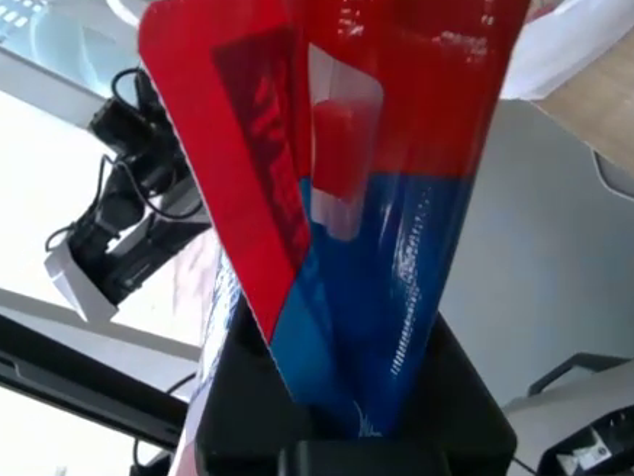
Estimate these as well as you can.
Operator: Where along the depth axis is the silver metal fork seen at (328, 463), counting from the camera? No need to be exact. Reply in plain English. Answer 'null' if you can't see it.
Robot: null
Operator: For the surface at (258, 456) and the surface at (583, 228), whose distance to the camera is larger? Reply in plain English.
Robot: That would be the surface at (583, 228).
